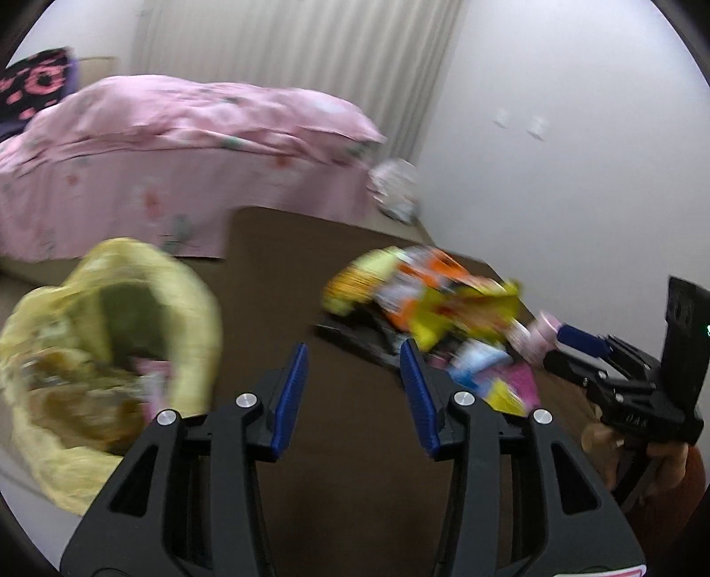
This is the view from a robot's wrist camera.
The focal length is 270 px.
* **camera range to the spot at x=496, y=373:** 23.1 cm
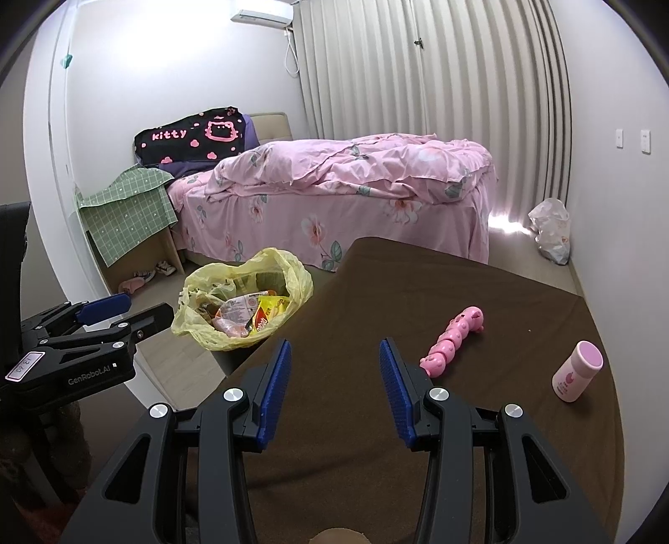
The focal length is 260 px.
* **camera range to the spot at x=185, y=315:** 39.4 cm
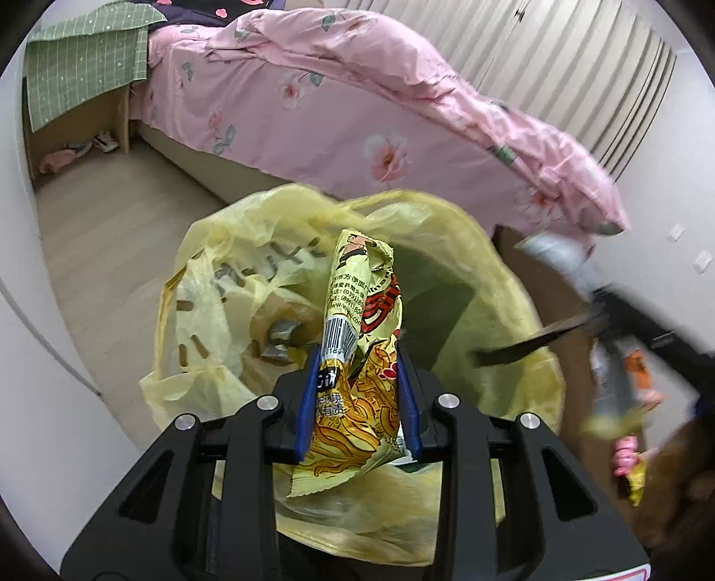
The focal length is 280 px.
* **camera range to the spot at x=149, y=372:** 49.0 cm
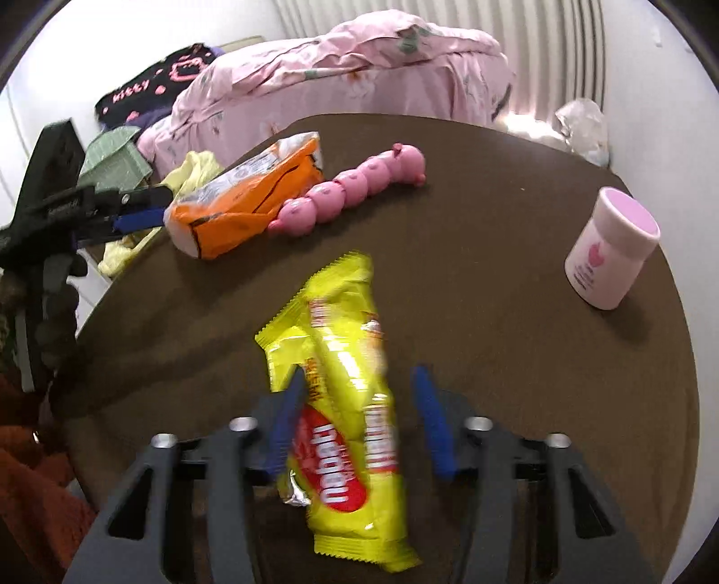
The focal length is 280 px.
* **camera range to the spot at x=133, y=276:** 21.0 cm
